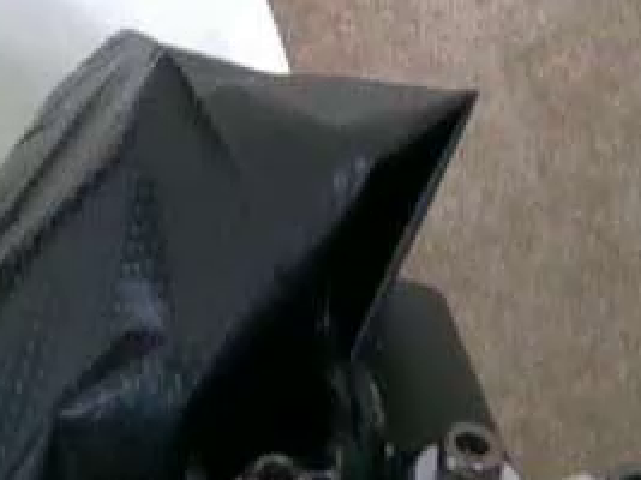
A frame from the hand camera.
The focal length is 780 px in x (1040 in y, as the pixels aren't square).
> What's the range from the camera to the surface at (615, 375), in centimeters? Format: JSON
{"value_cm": 40.7}
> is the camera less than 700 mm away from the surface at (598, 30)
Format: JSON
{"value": true}
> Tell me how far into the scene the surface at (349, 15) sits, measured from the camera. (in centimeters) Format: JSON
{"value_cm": 50.8}
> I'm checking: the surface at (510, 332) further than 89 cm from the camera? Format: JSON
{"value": false}
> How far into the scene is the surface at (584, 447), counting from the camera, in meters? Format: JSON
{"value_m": 0.397}
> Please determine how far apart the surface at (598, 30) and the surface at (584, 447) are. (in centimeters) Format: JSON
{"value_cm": 18.8}
